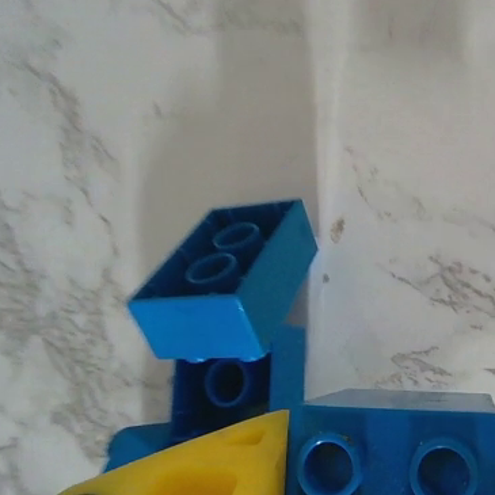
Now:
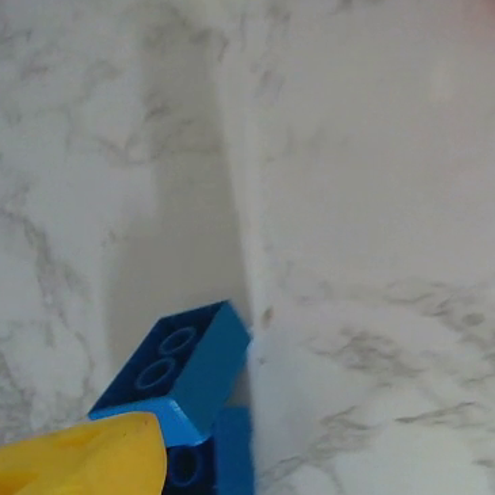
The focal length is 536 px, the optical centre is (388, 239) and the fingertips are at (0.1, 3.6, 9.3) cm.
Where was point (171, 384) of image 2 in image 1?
[236, 282]
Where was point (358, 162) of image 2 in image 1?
[475, 63]
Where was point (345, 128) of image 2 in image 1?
[462, 21]
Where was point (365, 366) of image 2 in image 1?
[455, 303]
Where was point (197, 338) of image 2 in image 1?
[263, 236]
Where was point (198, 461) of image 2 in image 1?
[246, 381]
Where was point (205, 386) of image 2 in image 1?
[271, 293]
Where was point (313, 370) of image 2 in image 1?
[390, 298]
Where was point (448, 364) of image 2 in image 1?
out of view
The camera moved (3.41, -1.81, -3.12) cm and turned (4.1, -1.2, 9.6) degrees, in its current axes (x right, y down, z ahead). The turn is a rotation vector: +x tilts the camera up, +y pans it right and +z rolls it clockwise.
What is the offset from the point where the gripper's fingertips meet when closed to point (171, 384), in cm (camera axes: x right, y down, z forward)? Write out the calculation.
Match in image 1: (236, 282)
Lens distortion: small
Without the rotation = (236, 282) rotated by (-4.1, 1.2, -9.6) degrees = (259, 344)
Disparity in x = 259 - 171 = 88 px
Pixels from centre = 259 - 388 = -129 px
Depth = (focal length * move right - pixels from centre * move ahead) / disparity = (536 * 3.41 - (-129) * (-3.12)) / 88 = (1827.76 - 402.48) / 88 = 1425.28 / 88 = 16.2 cm
Right of the camera = (x - centre x) * depth / focal length = (171 - 388) * 16.2 / 536 = -6.6 cm
Down from the camera = (y - centre y) * depth / focal length = (384 - 239) * 16.2 / 536 = 4.4 cm
Offset = (right, down, depth) - fingertips = (-6.6, 4.4, 16.2) - (0.1, 3.6, 9.3) = (-6.7, 0.8, 6.9) cm
Between the fingers? no
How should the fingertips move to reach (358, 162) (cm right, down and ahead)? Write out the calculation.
Match in image 1: (475, 63)
Lens distortion: small
Without the rotation = (475, 63) rotated by (-4.1, 1.2, -9.6) degrees = (458, 91)
Disparity in x = 458 - 358 = 100 px
Pixels from centre = 458 - 388 = 70 px
Depth = (focal length * move right - pixels from centre * move ahead) / disparity = (536 * 3.41 - 70 * (-3.12)) / 100 = (1827.76 - (-218.4)) / 100 = 2046.16 / 100 = 20.5 cm
Right of the camera = (x - centre x) * depth / focal length = (358 - 388) * 20.5 / 536 = -1.1 cm
Down from the camera = (y - centre y) * depth / focal length = (162 - 239) * 20.5 / 536 = -2.9 cm
Offset = (right, down, depth) - fingertips = (-1.1, -2.9, 20.5) - (0.1, 3.6, 9.3) = (-1.2, -6.5, 11.2) cm
Between the fingers? no
